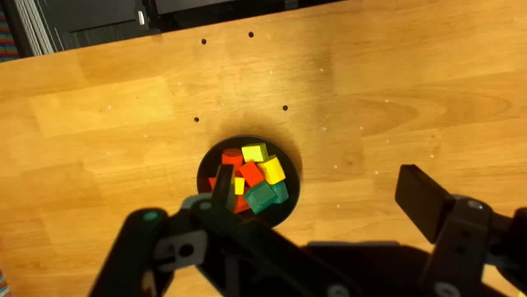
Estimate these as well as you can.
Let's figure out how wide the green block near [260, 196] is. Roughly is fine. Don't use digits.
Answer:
five centimetres
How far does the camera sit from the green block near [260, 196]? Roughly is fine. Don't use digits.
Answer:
fifty-two centimetres
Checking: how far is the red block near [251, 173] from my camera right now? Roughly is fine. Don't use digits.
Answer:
fifty-one centimetres
